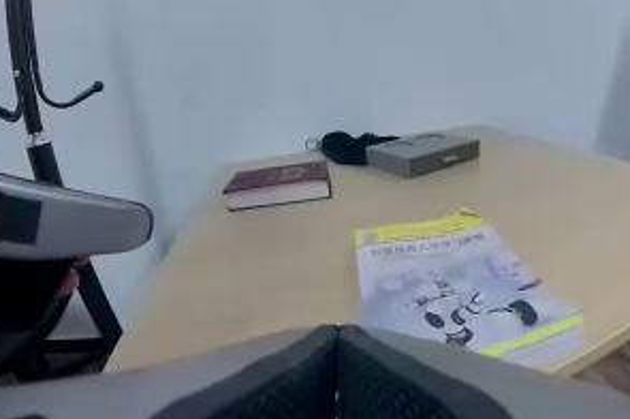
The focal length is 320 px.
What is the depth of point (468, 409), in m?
0.058
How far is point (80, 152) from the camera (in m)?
0.958
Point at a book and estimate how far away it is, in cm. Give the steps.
Position in the image: (304, 182)
Edges: (222, 193), (330, 177)
Size in pixels = sqrt((330 - 222)**2 + (193 - 177)**2) = 109 px
Actual size ~ 22.3 cm
Depth = focal length * actual size / size in pixels = 320 * 22.3 / 109 = 65.5 cm
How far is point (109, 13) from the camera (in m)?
0.876
